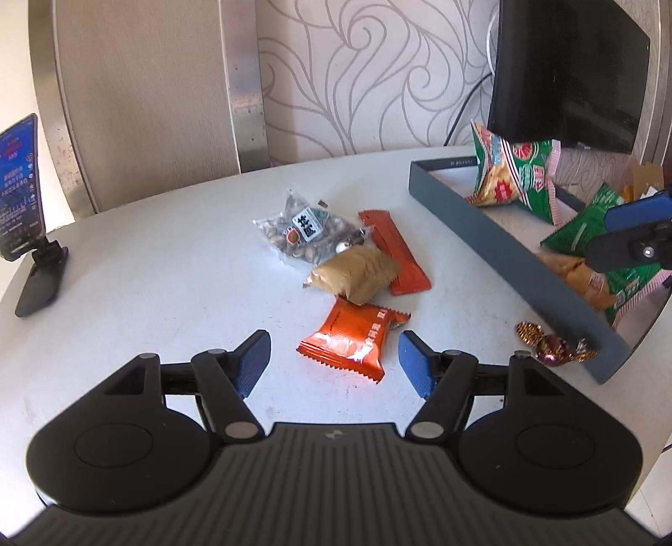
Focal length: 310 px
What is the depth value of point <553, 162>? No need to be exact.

about 302 mm

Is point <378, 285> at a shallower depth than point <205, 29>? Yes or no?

yes

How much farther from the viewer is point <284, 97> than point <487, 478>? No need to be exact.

about 449 mm

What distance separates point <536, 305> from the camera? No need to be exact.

about 212 mm

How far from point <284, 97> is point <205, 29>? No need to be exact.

about 192 mm

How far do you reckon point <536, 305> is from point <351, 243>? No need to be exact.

about 165 mm

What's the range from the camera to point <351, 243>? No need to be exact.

about 269 mm

